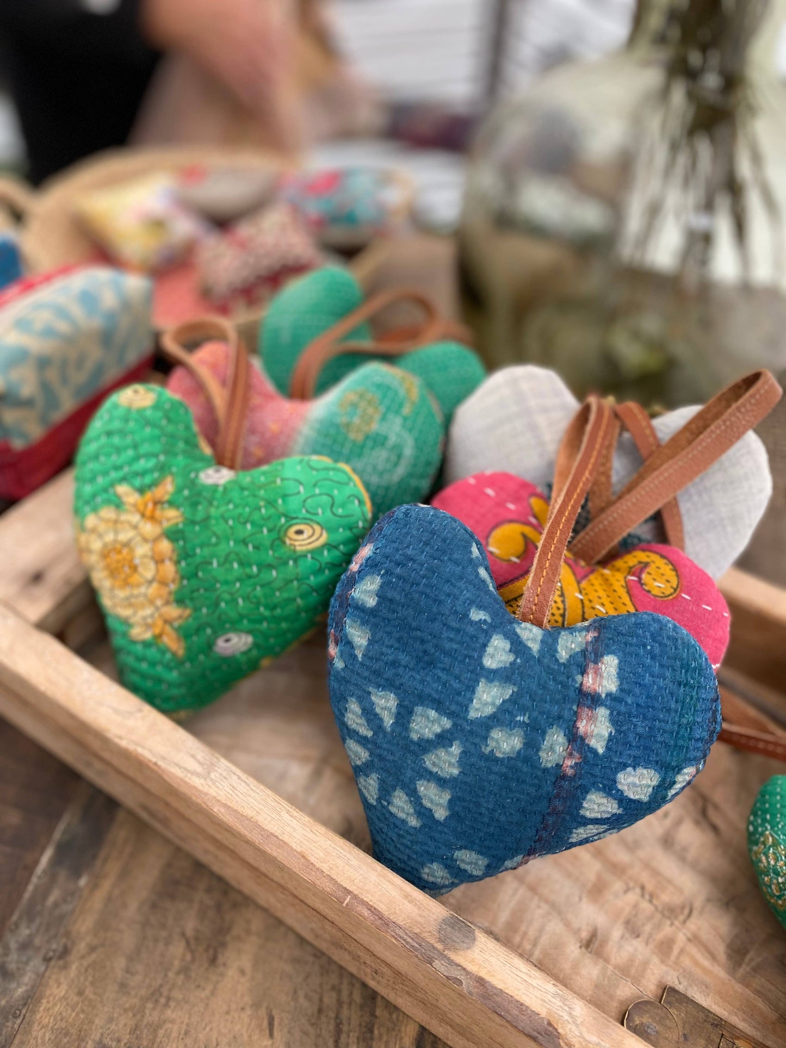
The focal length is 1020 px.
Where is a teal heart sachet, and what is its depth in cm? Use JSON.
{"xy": [322, 425], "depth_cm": 38.8}
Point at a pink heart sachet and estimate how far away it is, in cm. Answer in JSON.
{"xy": [583, 582], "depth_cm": 33.6}
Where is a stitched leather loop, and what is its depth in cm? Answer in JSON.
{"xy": [567, 503], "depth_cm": 33.0}
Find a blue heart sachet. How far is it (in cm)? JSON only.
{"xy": [499, 711], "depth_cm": 29.0}
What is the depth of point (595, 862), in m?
0.358
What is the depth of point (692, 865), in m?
0.361
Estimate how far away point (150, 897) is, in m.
0.365
